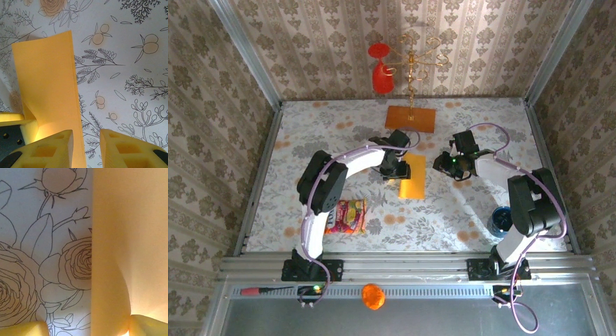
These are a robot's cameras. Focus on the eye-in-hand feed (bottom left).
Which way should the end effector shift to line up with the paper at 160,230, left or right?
right
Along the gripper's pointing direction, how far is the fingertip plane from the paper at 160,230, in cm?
1.4
